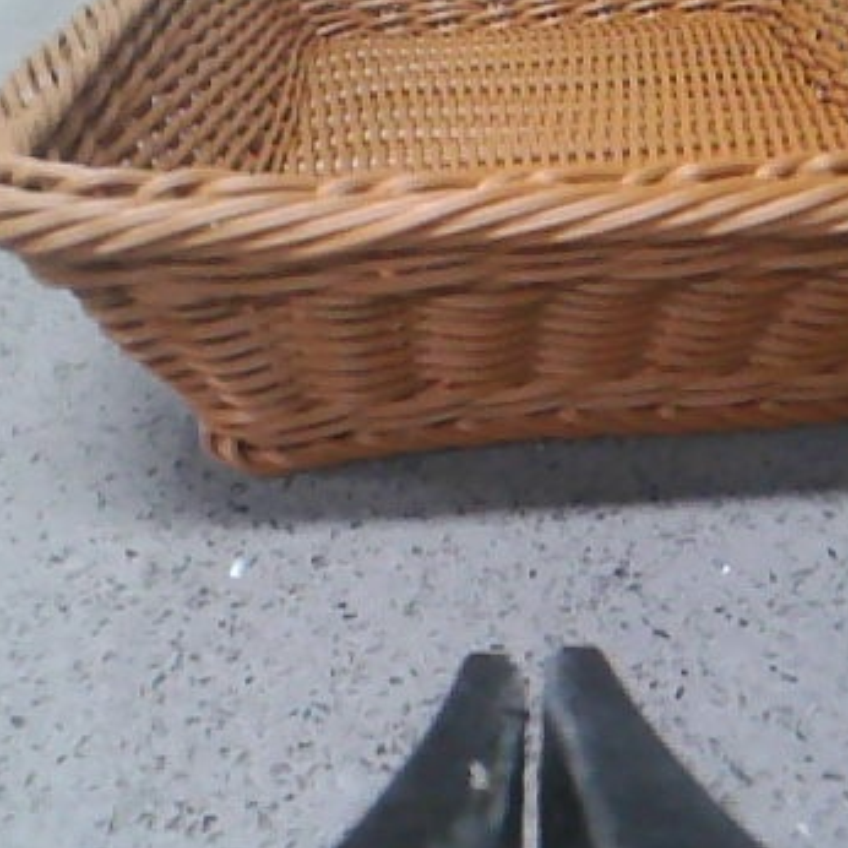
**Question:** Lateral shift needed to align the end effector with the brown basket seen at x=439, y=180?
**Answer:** Roughly 0.5in left.

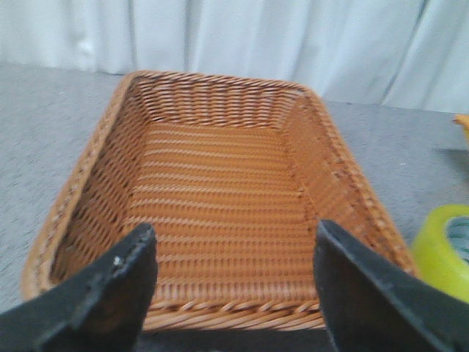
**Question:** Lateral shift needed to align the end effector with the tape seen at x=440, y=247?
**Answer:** Roughly 6.8in right.

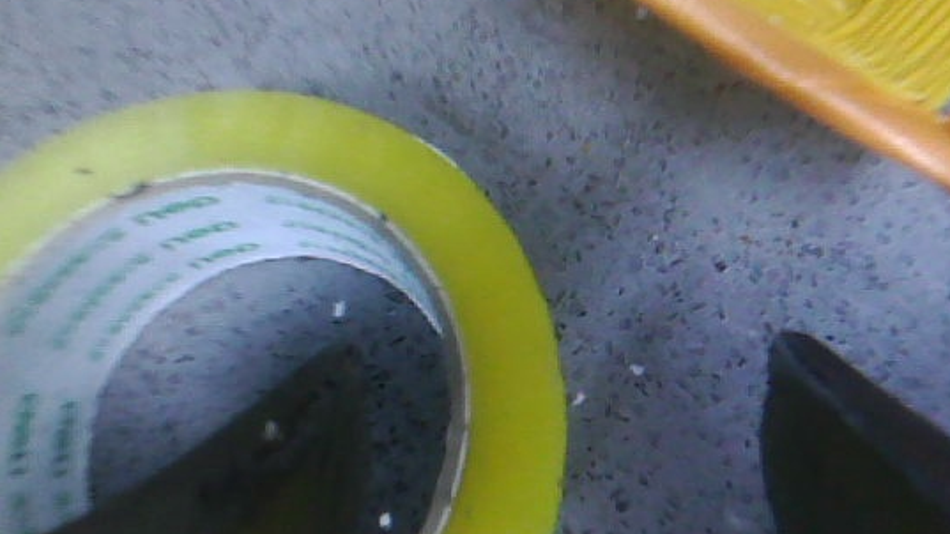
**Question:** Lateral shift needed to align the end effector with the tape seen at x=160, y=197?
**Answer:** Roughly 2.6in left.

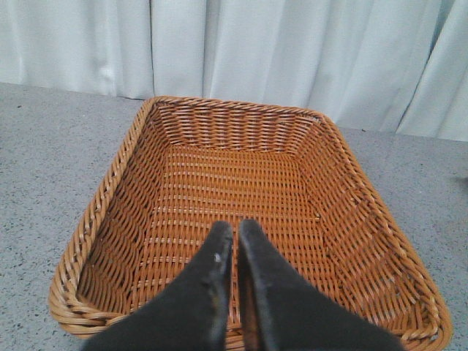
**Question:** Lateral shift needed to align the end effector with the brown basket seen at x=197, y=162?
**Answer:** Roughly 1.6in left.

